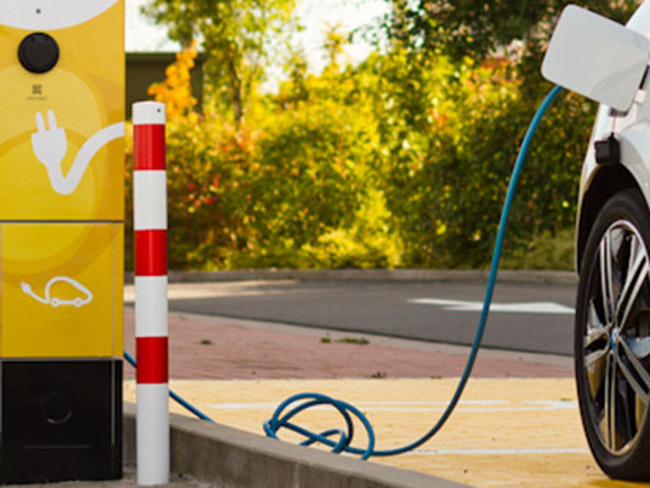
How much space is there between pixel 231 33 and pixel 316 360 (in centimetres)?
2417

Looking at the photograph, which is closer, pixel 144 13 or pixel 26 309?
pixel 26 309

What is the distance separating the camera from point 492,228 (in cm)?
2581

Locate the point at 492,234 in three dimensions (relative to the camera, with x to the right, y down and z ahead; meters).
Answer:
(2.10, -0.12, 26.06)

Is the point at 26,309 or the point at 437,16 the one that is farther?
the point at 437,16

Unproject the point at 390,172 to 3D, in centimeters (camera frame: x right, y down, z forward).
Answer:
(91, -99, 2896)

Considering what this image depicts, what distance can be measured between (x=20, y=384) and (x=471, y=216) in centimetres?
1979

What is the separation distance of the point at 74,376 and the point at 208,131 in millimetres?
23903

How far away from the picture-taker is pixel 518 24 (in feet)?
79.9

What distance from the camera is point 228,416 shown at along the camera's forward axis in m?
8.19

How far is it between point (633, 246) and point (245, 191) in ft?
81.8

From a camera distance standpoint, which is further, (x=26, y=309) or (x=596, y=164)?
(x=26, y=309)

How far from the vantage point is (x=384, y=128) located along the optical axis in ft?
95.4

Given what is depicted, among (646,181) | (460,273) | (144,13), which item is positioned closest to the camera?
(646,181)

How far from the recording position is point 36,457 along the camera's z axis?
6650 millimetres

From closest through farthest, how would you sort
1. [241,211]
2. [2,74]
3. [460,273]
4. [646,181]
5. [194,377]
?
1. [646,181]
2. [2,74]
3. [194,377]
4. [460,273]
5. [241,211]

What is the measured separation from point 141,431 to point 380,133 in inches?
906

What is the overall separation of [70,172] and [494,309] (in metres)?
10.4

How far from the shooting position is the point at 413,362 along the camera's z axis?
12039 millimetres

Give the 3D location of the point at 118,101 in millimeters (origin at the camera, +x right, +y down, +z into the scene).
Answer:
(-651, -451, 6686)

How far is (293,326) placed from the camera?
16166 millimetres

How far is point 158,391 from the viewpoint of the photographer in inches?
255

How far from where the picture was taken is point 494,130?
2558cm
